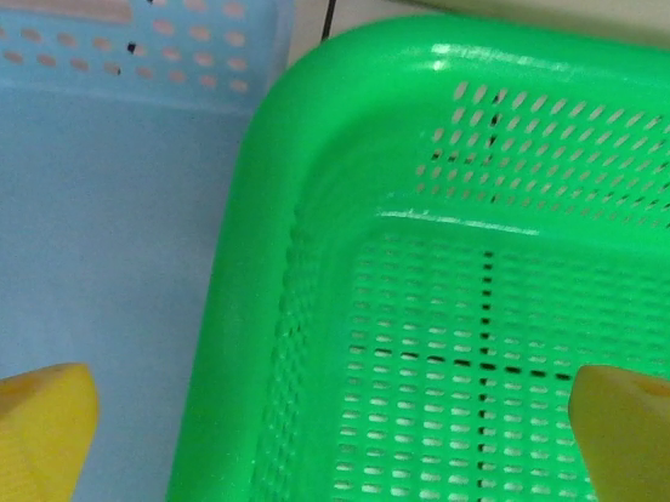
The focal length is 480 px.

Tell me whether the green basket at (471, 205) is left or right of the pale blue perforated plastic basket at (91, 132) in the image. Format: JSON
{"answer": "right"}

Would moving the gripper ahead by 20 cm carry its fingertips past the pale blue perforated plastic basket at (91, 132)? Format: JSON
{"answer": true}

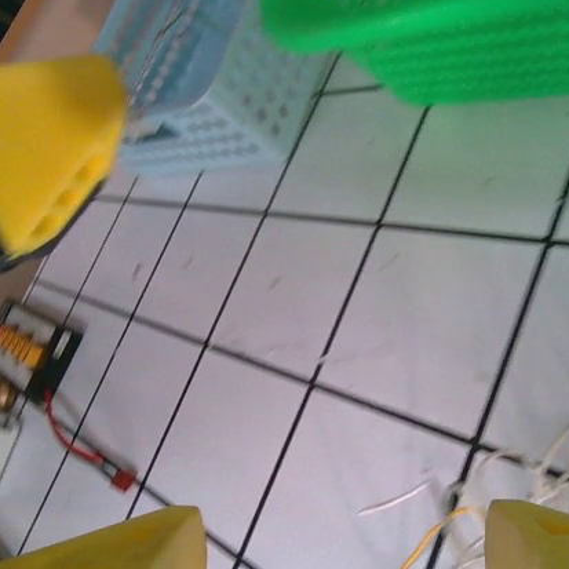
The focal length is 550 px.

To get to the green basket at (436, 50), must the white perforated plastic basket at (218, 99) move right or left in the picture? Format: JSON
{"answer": "right"}

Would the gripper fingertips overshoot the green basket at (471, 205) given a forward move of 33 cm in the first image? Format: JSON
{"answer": true}

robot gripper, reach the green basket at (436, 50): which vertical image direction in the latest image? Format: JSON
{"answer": "up"}

